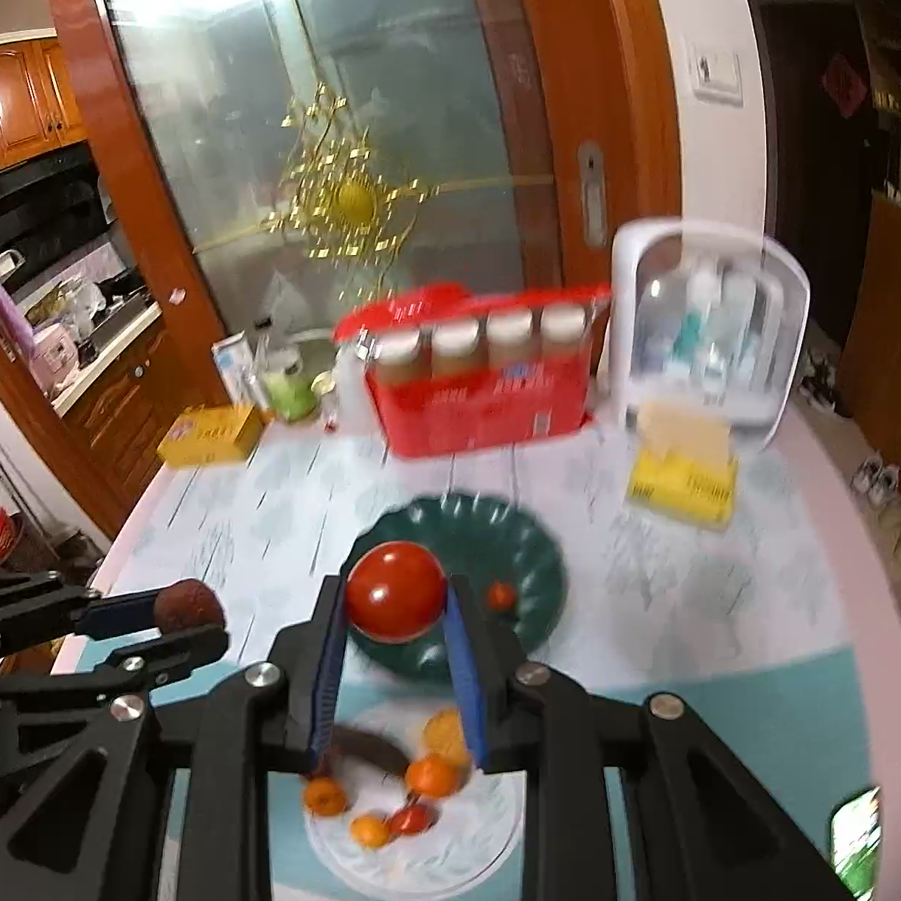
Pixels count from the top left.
To put the red tomato @ x=394, y=593 at the wrinkled fruit @ x=325, y=800, which way in the frame must it move? Answer with up or down.
Down.
Going by the image alone, is the dark green scalloped plate @ x=485, y=540 on the right or the left of the wrinkled fruit @ x=325, y=800?
Right.
Moving the dark green scalloped plate @ x=485, y=540 toward the wrinkled fruit @ x=325, y=800: up or down, as seen in the picture?
Down.
With the gripper fingers opening to 2 inches, is the red tomato @ x=394, y=593 narrow enough to fit between them?
Yes.
From the camera's point of view, does the red tomato @ x=394, y=593 need to move closer or farther to get to the wrinkled fruit @ x=325, y=800?
Farther.
